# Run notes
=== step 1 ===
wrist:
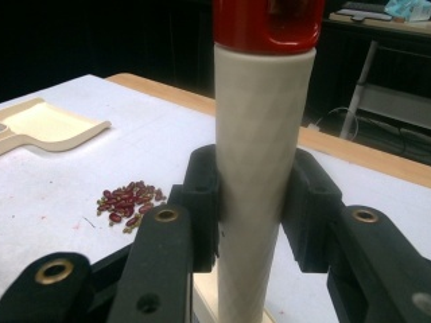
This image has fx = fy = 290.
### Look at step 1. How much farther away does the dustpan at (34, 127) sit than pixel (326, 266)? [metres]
0.401

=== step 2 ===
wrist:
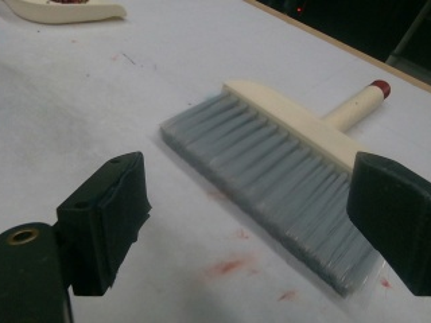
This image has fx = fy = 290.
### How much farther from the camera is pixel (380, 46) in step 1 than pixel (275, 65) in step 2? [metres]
1.038

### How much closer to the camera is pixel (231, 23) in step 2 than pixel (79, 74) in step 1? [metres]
0.959

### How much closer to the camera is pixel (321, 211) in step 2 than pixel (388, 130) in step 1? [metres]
1.658

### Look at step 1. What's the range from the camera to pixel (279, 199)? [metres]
0.091

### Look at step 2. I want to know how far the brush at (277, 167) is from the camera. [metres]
0.183

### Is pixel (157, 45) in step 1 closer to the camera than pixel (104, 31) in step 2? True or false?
false

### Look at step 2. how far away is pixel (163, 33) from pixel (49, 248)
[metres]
0.306

